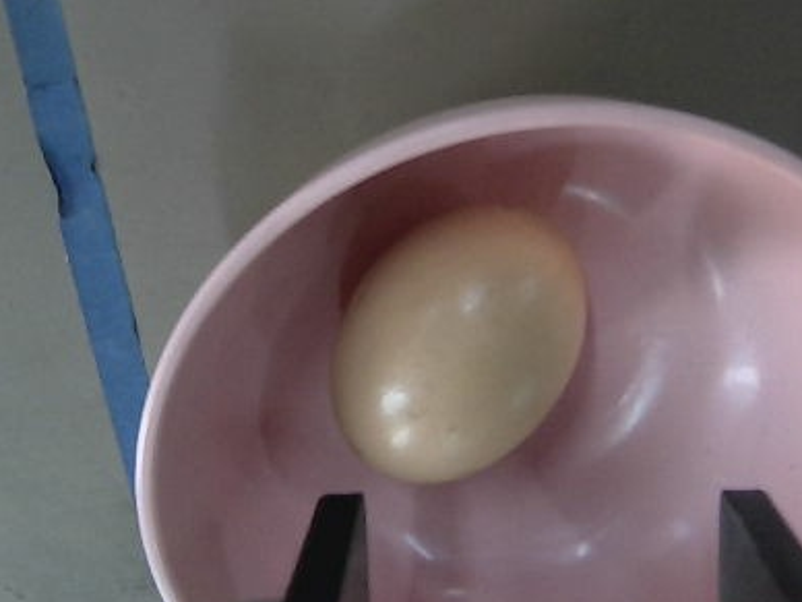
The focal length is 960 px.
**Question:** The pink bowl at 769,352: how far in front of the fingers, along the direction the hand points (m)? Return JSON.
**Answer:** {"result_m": 0.030}

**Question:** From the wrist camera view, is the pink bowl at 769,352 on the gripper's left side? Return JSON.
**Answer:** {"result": false}

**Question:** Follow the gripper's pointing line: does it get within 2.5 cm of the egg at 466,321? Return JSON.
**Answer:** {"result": false}

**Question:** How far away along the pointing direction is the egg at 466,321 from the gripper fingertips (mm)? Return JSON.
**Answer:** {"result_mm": 16}

